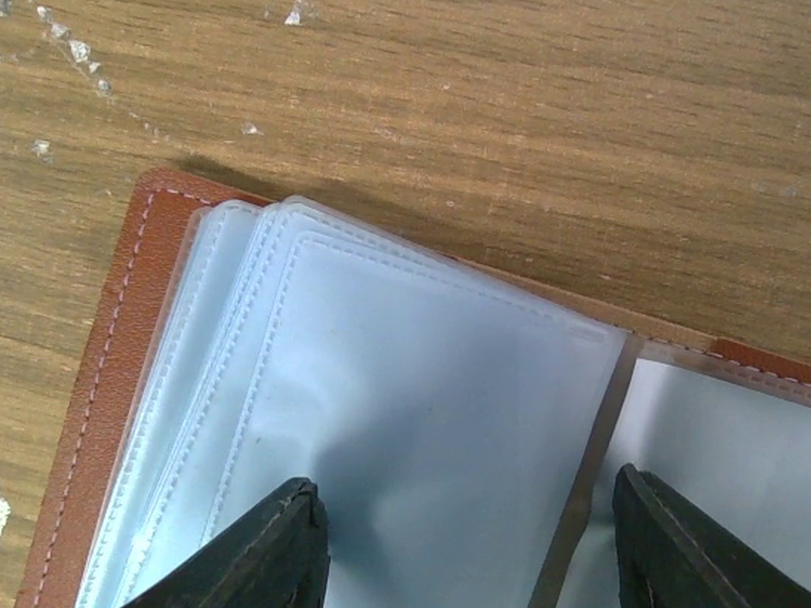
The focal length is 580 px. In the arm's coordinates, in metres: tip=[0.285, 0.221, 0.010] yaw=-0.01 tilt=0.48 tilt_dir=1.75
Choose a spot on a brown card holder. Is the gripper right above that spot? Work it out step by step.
Brown card holder: at (168, 196)
Where the gripper would land: (472, 507)
Error right in the picture ≈ -0.055 m
Error up in the picture ≈ 0.053 m
Picture right, in the arm's axes = (cos(yaw), sin(yaw)) = (cos(-0.01), sin(-0.01)) = (1.000, -0.010)
Picture up, in the arm's axes = (-sin(yaw), cos(yaw)) = (0.010, 1.000)
Move = error right · picture right + error up · picture up = -0.055 · (1.000, -0.010) + 0.053 · (0.010, 1.000) = (-0.054, 0.054) m
New position = tip + move = (0.285, 0.221) + (-0.054, 0.054) = (0.231, 0.275) m
Distance to move = √((-0.054)² + 0.054²) = 0.076 m
Lined up (within 0.02 m)? 0.076 ≥ 0.02, so no
